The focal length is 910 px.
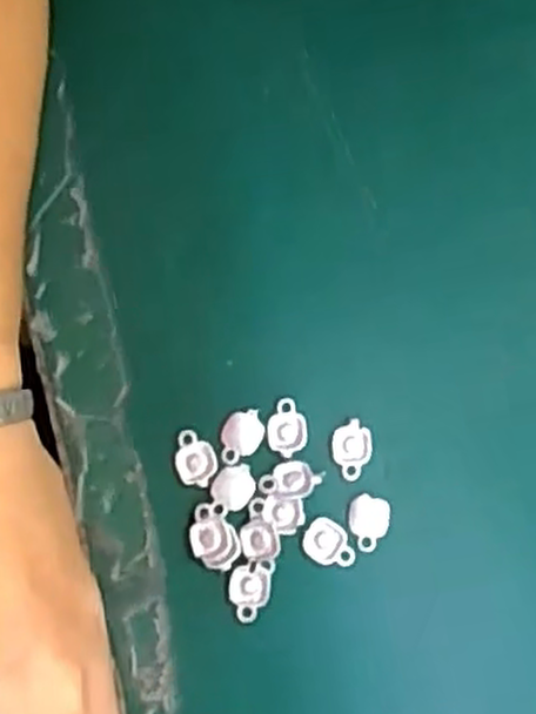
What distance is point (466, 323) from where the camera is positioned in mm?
234

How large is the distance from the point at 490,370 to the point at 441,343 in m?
0.01

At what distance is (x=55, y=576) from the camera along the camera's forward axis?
21.1 cm

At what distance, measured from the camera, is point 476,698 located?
0.716ft

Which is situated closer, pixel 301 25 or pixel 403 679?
pixel 403 679

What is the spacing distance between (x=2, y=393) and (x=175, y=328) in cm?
4.7

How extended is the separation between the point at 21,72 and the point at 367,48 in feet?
0.31

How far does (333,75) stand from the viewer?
24.7 centimetres

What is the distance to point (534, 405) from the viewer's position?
0.23 metres

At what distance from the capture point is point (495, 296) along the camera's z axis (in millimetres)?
235

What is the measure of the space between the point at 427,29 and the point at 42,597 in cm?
17.6

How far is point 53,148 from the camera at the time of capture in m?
0.25

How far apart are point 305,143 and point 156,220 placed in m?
0.05

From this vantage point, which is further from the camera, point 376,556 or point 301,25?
point 301,25

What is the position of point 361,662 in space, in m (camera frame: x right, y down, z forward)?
(0.023, 0.072, 0.221)

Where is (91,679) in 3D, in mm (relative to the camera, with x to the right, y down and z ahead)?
(-39, 71, 212)

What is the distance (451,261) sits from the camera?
0.24 m

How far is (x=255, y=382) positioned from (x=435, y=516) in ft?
0.18

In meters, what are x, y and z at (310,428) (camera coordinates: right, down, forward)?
(0.011, 0.017, 0.230)

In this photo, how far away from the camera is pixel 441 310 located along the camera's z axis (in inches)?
9.26
